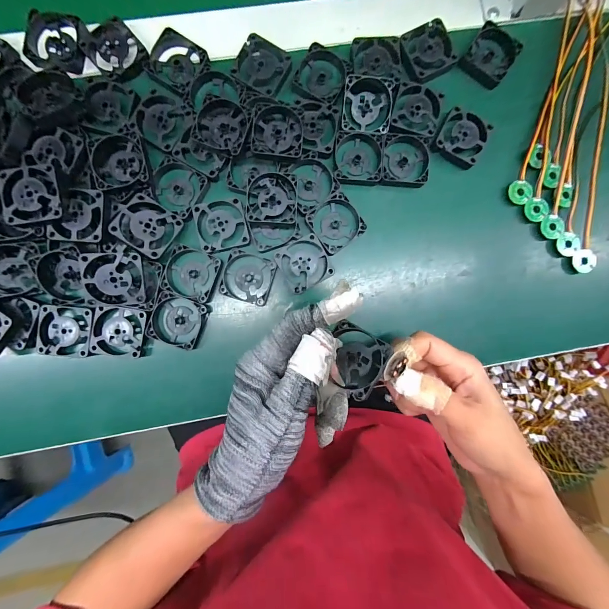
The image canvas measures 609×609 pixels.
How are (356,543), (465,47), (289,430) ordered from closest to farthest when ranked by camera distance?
(289,430)
(356,543)
(465,47)

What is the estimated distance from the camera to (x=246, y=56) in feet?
0.809

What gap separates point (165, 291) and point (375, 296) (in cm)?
17.7

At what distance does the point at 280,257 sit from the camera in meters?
0.250

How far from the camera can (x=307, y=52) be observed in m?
0.248

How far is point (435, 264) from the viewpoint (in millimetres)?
265

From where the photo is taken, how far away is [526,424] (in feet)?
1.681

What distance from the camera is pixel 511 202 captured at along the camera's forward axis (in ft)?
0.878

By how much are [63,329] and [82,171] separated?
0.125 metres

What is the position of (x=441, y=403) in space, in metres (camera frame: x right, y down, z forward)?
(0.089, 0.064, 0.195)

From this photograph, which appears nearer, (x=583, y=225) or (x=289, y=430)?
(x=289, y=430)

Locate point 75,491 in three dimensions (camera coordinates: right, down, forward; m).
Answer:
(-0.576, 0.470, 0.754)

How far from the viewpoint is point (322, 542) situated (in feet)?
0.764

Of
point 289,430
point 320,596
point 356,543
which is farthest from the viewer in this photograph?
point 356,543

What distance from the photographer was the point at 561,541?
232mm

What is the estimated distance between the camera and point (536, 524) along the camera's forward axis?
0.753 ft

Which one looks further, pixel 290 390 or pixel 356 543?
pixel 356 543

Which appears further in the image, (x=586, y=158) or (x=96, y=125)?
(x=586, y=158)

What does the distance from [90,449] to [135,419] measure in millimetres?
750

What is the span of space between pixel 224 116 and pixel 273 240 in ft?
0.347

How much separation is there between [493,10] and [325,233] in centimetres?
24.7

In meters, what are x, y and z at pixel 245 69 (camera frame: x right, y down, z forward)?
(-0.048, -0.192, 0.246)

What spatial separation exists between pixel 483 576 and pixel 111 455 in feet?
3.195
